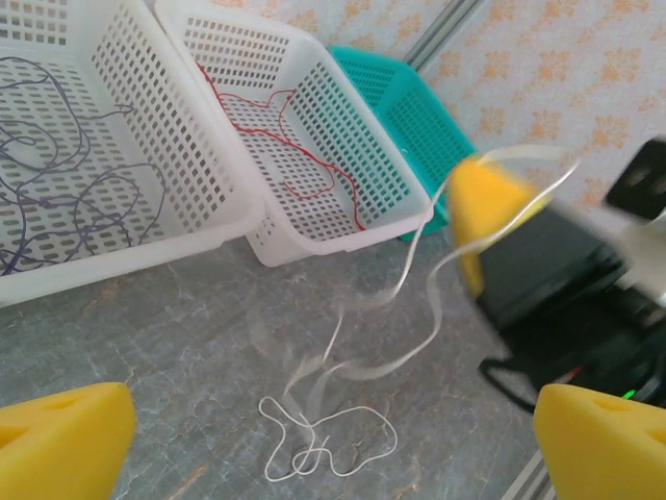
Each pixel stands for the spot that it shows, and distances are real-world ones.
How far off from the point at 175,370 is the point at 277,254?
15.0 cm

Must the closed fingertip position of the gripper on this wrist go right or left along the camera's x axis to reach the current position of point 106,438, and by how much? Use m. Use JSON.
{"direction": "left", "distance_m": 0.047}

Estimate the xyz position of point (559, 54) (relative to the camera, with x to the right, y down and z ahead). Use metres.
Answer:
(0.373, -0.316, 0.654)

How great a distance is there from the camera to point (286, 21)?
616 mm

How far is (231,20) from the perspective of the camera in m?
0.518

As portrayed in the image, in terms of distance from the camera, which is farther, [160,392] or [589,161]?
[589,161]

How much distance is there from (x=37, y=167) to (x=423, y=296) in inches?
19.34

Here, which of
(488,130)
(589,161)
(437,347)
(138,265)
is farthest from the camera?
(488,130)

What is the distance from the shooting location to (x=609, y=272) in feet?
0.591

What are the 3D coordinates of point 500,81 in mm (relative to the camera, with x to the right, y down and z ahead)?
(306, -301, 722)

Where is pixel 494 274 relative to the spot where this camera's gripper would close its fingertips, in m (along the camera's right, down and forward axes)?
(0.071, -0.024, 0.084)

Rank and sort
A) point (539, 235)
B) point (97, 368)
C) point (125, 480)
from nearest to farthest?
point (539, 235) < point (125, 480) < point (97, 368)

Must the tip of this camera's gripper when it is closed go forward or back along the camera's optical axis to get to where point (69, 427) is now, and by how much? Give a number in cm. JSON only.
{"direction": "back", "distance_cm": 2.1}

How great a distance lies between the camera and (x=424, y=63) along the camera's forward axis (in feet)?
2.645

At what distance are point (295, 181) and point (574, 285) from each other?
0.430m

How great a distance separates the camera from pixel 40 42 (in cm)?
43.1

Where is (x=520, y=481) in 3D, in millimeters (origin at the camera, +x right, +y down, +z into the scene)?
(246, 294, 517)

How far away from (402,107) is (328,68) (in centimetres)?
26.0

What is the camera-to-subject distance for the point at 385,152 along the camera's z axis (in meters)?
0.569

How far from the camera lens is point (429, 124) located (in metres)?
0.790

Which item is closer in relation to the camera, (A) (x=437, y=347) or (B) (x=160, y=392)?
(B) (x=160, y=392)

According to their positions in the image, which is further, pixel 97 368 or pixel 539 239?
pixel 97 368

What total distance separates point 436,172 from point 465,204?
646 mm

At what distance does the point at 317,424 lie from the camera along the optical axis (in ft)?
1.313

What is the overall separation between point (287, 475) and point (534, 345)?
0.877 feet

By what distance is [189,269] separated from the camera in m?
0.409

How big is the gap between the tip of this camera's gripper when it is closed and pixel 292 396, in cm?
32.8
